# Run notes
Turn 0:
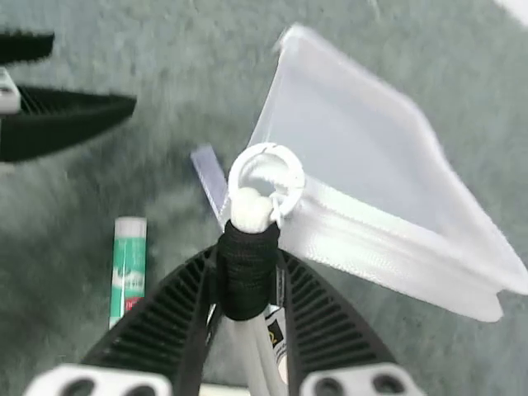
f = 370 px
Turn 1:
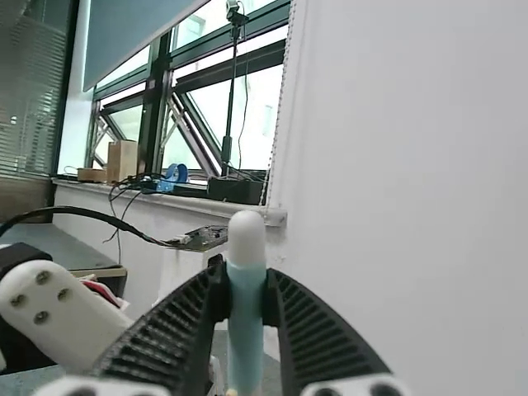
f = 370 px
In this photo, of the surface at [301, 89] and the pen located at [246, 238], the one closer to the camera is the pen located at [246, 238].
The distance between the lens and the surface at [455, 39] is 50.2 centimetres.
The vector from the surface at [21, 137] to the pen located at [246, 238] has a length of 225.6 centimetres.
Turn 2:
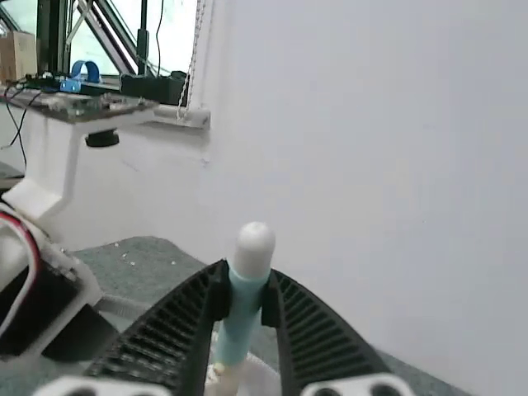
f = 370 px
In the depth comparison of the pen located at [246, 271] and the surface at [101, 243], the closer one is the pen located at [246, 271].
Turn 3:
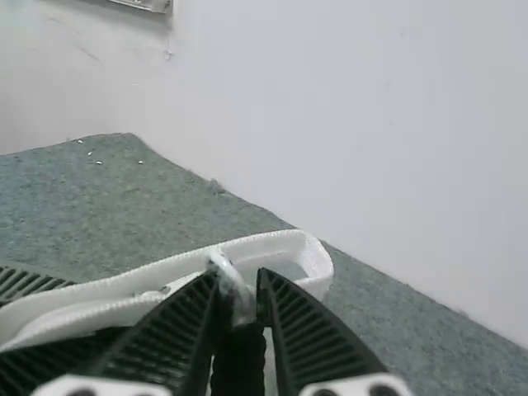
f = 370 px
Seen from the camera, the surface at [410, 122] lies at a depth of 42.8 centimetres.
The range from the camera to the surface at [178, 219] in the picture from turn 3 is 48.6 centimetres.
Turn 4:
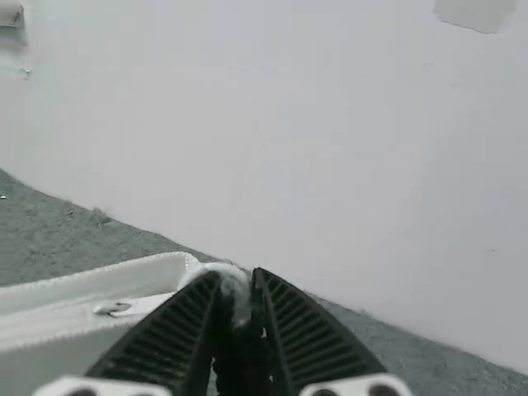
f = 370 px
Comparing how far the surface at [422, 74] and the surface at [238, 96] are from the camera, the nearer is the surface at [422, 74].
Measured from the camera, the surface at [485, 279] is 40.3 centimetres away.
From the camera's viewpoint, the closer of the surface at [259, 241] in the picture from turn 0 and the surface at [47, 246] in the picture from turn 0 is the surface at [259, 241] in the picture from turn 0.
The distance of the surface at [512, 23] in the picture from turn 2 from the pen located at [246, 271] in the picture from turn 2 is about 41.4 centimetres.
